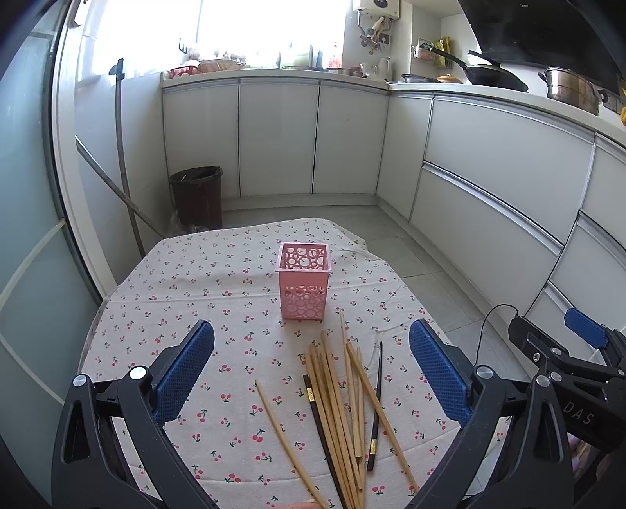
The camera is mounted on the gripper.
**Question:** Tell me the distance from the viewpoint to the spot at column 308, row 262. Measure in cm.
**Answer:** 39.9

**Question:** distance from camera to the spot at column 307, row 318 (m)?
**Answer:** 0.383

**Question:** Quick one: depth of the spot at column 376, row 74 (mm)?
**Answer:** 1313

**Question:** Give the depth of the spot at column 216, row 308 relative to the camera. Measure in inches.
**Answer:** 15.3

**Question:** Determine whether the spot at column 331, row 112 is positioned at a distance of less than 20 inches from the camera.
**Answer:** no

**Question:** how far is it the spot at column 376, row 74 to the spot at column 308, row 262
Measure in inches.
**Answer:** 64.8

